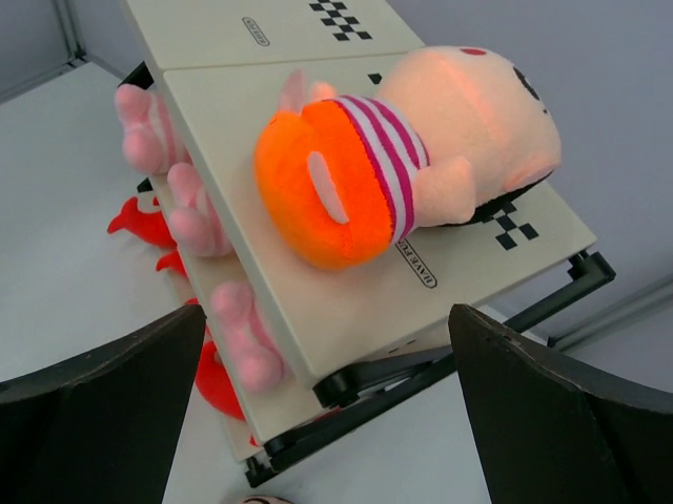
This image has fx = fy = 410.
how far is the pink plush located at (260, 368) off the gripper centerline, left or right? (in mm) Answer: 54 mm to the left
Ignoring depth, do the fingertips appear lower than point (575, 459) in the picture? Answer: no
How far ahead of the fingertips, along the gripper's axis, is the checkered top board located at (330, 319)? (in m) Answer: 0.029 m
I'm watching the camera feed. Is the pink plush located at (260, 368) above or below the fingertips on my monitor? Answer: below
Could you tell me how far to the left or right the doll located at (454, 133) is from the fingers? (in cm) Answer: 6.0 cm to the right
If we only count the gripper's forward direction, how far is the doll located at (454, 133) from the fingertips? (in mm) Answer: 89 mm
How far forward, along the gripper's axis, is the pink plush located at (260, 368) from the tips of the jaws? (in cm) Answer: 5.6 cm
